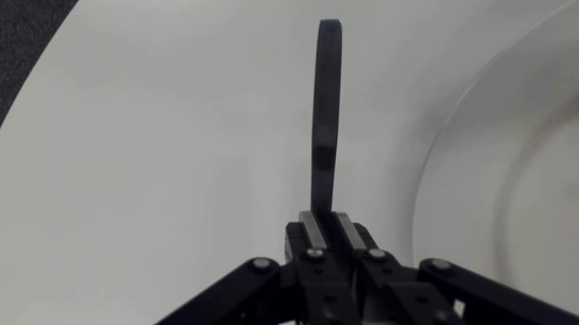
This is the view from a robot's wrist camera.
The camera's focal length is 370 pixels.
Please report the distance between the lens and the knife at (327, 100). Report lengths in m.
about 0.160 metres
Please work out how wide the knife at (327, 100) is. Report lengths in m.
about 0.011 metres
